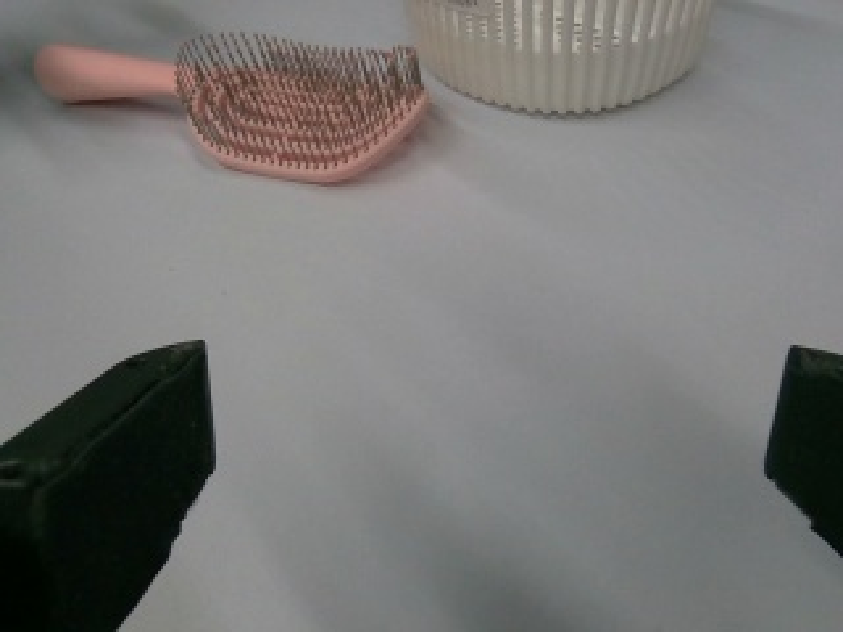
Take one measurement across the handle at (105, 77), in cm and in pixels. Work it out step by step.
True span ≈ 2.2 cm
Edge pixels: (105, 53), (105, 98)
Span in pixels = 98 - 53 = 45 px
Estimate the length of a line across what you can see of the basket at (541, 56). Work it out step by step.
True span ≈ 12.5 cm
Edge pixels: (422, 56), (696, 56)
Span in pixels = 696 - 422 = 274 px
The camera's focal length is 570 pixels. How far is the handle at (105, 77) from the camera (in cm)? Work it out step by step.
Distance from the camera = focal length · true span / span in pixels = 570 · 2.2 / 45 = 27.9 cm
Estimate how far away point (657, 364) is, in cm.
17.4
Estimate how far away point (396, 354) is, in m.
0.19
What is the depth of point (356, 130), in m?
0.24
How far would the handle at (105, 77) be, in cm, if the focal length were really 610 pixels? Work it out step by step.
Distance from the camera = focal length · true span / span in pixels = 610 · 2.2 / 45 = 29.8 cm
